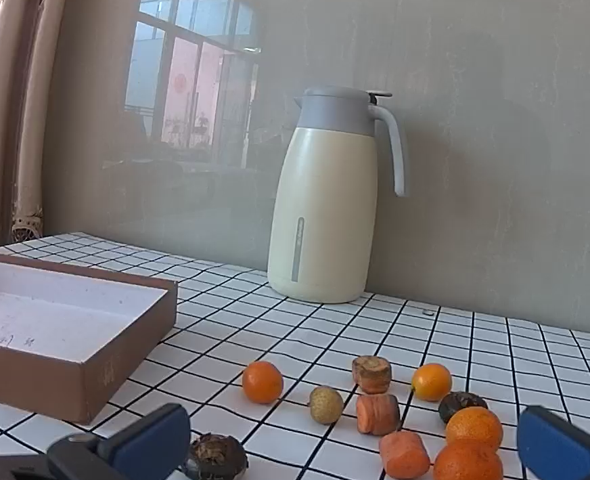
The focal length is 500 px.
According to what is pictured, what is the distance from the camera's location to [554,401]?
411 millimetres

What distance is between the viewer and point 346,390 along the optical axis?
0.414 meters

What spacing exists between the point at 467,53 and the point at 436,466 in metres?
0.580

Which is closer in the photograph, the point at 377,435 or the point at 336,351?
the point at 377,435

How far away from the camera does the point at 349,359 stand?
48.1cm

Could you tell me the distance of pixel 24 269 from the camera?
20.69 inches

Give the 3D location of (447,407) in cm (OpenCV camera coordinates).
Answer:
(11.8, 13.0, 36.5)

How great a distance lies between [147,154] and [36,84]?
11.04 inches

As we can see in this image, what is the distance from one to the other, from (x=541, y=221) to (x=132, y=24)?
77.6 cm

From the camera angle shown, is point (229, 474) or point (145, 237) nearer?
point (229, 474)

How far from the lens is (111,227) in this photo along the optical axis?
0.900 m

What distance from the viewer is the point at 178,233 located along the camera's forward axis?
0.848 meters

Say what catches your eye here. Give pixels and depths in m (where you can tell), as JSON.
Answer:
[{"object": "carrot chunk", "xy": [402, 456], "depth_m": 0.285}, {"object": "dark wrinkled fruit", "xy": [460, 405]}, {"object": "pale longan-like fruit", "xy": [327, 405], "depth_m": 0.350}, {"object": "cream thermos jug", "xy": [321, 208], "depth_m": 0.626}, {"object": "lone mandarin", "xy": [263, 380], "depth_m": 0.373}, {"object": "checked tablecloth", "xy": [572, 372], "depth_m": 0.484}]

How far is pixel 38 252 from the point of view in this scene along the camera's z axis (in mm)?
739

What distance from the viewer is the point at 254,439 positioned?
32.8 cm

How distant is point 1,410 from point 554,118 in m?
0.718

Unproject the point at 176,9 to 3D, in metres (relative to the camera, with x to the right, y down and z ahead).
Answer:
(-0.217, -0.409, 0.813)

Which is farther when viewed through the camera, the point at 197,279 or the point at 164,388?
the point at 197,279
